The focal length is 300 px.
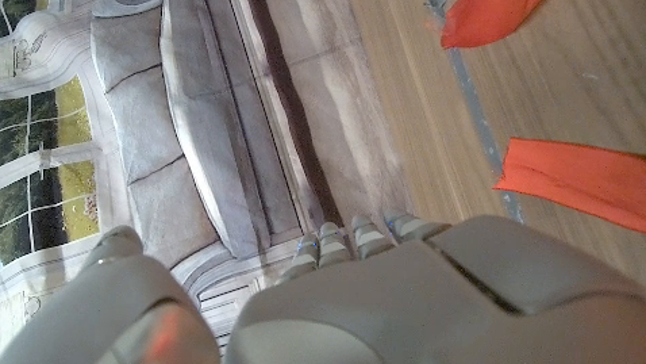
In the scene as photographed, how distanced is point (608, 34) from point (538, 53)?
1.66 inches

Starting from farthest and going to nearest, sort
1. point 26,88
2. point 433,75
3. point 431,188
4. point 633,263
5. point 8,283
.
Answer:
1. point 26,88
2. point 8,283
3. point 431,188
4. point 433,75
5. point 633,263

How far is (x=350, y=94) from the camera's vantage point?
0.57 meters

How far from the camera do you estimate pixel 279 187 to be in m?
0.51

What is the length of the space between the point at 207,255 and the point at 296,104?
0.30m

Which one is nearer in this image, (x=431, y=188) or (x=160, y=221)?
(x=431, y=188)

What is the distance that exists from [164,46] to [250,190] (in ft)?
1.13

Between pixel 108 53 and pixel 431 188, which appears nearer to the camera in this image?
pixel 431 188

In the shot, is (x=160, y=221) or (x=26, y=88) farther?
(x=26, y=88)

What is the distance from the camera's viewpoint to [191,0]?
2.021ft

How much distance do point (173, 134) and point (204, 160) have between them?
8.8cm

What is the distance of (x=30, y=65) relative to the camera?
61.5 cm

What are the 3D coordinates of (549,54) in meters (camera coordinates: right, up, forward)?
(0.126, 0.066, 0.195)

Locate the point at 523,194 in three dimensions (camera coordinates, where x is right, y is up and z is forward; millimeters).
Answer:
(143, -8, 246)

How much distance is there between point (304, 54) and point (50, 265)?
60.4cm

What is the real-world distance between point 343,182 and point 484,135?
0.903ft

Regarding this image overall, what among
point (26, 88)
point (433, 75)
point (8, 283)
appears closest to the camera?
point (433, 75)

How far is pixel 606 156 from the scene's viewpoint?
0.575 ft

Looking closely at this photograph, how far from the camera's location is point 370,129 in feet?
1.83

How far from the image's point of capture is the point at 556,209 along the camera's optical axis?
222mm

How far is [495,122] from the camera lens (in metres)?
0.26

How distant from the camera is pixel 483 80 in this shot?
10.25 inches

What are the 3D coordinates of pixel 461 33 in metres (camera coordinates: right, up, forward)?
(0.107, 0.108, 0.261)
